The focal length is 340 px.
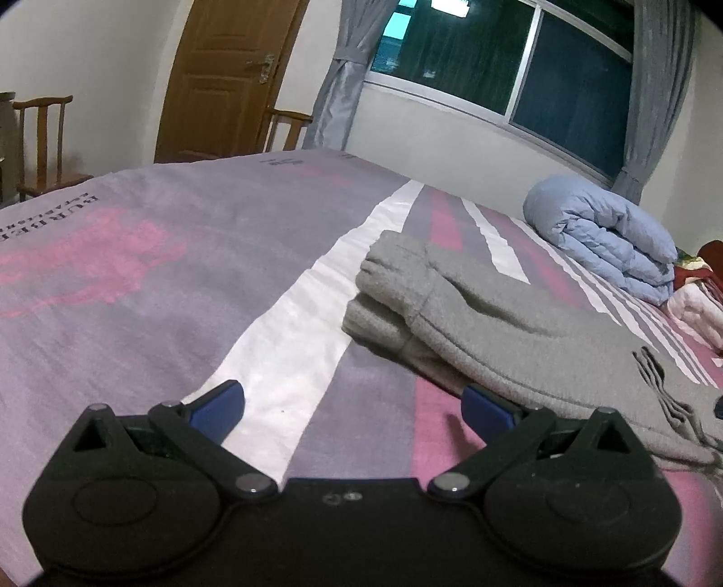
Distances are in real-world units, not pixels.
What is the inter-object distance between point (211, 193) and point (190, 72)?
5.997ft

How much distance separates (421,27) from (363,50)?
15.44 inches

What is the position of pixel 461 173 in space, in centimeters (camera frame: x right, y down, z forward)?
(55.7, -69.3, 158.4)

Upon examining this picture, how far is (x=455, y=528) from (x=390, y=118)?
1790 mm

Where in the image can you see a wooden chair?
(43, 140)

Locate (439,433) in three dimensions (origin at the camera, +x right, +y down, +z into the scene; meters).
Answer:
(0.041, 0.059, 0.150)

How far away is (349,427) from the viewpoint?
0.140 meters

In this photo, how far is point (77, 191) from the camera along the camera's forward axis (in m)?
0.247

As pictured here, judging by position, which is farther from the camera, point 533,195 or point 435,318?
point 533,195

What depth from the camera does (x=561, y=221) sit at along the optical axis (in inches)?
31.84

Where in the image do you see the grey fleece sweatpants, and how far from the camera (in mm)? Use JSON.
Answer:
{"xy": [488, 325], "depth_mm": 198}

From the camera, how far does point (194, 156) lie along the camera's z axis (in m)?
1.687

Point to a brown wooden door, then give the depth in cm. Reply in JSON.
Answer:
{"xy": [222, 77], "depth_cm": 146.3}

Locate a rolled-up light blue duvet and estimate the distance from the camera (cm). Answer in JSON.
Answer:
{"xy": [606, 239], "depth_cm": 78.0}

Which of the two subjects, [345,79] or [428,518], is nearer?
[428,518]

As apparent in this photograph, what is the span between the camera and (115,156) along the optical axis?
4.844ft

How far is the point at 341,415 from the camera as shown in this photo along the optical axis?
0.146 meters

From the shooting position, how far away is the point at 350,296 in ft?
0.806

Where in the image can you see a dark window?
(488,59)

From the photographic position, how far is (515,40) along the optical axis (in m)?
1.229

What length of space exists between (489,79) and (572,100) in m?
0.503
